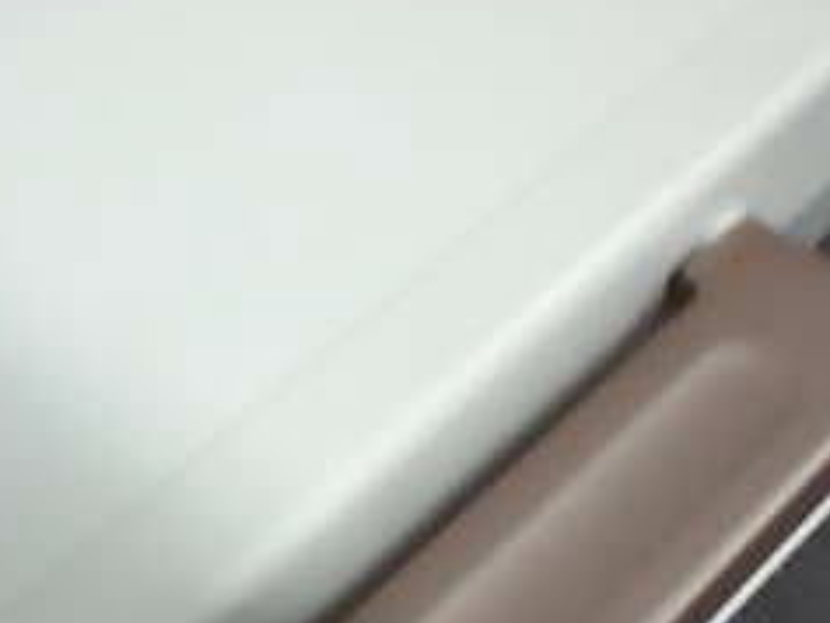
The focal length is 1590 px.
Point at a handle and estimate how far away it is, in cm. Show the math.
Position in the image: (649, 512)
Edge pixels: (554, 426), (740, 600)
Span in the image = sqrt((740 - 554)^2 + (600 - 426)^2) = 255 px
Actual span: about 2.6 cm
Distance from the camera = focal length * actual span / span in the image = 1590 * 2.6 / 255 = 16.2 cm
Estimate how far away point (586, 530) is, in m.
0.159
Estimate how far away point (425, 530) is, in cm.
16.1
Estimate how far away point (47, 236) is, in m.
0.167
